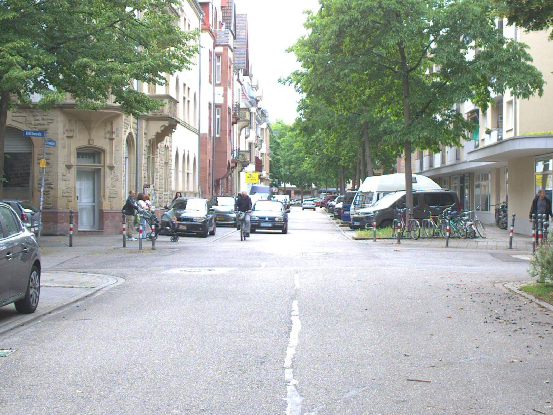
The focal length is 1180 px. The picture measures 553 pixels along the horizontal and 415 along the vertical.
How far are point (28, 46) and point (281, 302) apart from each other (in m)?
16.2

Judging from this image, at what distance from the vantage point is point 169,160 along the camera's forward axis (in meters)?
53.6

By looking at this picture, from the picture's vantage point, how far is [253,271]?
2252 centimetres

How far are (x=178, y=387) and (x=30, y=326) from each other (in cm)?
487

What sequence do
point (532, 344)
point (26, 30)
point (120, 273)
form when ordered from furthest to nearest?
point (26, 30) → point (120, 273) → point (532, 344)

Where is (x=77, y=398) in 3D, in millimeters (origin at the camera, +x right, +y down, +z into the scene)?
(-1501, 1430, 8925)

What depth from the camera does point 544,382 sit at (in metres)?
9.61

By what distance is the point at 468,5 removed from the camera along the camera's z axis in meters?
40.3

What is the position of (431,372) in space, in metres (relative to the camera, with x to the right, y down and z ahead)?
(1.32, 1.40, 10.11)

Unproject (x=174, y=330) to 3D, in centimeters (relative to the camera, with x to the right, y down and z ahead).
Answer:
(-114, 136, 1320)

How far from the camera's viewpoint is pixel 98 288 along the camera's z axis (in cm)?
1922

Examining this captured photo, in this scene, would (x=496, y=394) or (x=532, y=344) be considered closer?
(x=496, y=394)

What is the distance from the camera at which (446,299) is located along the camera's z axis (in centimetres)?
1672

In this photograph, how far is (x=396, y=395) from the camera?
8.89m

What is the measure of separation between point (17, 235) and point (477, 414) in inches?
315

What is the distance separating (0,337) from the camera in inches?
499

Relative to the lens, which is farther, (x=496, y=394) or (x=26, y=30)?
(x=26, y=30)

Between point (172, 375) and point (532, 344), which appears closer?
point (172, 375)

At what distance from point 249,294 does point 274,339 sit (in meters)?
5.38

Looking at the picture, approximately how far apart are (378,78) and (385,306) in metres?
28.6

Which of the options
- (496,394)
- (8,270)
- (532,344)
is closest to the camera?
(496,394)

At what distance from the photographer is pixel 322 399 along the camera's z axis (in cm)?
874

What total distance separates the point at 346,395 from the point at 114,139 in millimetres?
34398
